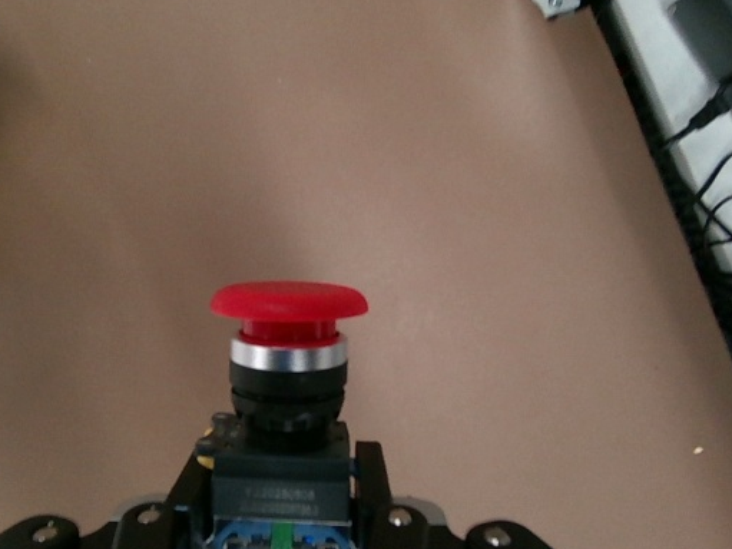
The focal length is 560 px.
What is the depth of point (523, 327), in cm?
48.1
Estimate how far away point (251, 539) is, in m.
0.128
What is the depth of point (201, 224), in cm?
47.8
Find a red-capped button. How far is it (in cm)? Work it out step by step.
Pixel: (282, 313)
Edges: (218, 313), (360, 313)
Size in pixels = 360 - 218 = 142 px
Actual size ≈ 3.4 cm
Distance from the camera = focal length * actual size / size in pixels = 560 * 3.4 / 142 = 13.4 cm
